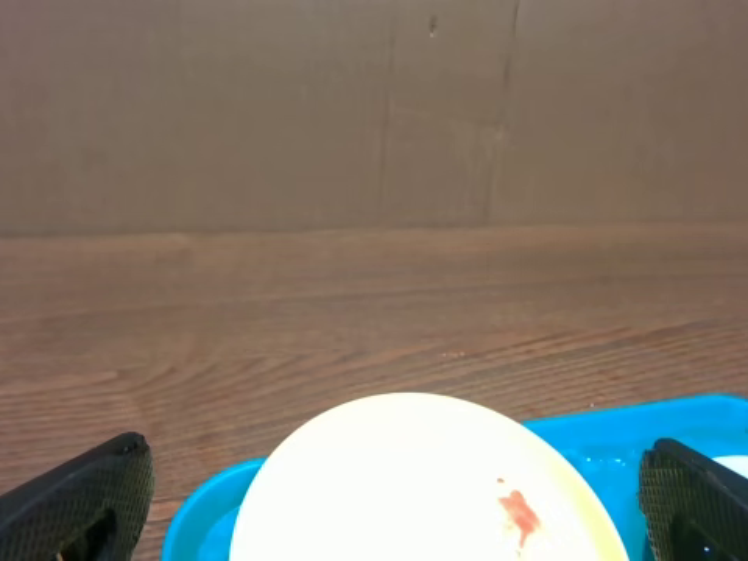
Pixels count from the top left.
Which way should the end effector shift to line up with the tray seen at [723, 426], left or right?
Right.
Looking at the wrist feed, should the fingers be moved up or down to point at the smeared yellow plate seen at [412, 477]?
Move the hand down.
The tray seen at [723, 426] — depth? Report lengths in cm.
It's about 36.1cm away.
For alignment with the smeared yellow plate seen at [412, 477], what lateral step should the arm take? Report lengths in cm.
Looks like 0.9cm right.
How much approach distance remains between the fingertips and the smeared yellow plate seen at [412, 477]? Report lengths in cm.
13.9cm along the approach axis.
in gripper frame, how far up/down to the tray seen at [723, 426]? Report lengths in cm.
It's 17.9cm down in the gripper's frame.
